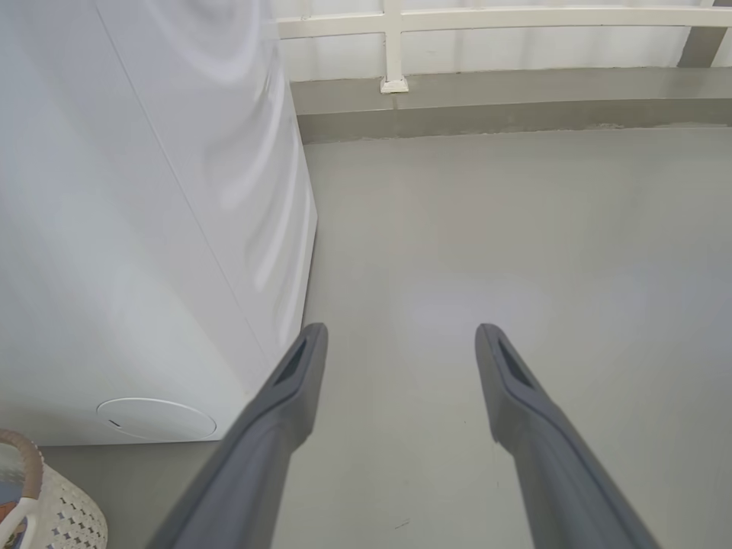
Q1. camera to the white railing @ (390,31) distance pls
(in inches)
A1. The camera is 31.7 in from the white railing @ (390,31).

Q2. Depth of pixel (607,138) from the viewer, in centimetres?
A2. The depth is 82.7 cm.

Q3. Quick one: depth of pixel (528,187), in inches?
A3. I'd say 28.2 in.

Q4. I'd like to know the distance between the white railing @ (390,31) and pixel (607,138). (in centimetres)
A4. Roughly 54.8 cm.

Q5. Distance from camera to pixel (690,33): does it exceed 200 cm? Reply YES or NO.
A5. NO

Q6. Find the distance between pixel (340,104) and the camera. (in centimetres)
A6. Its depth is about 88.6 cm.

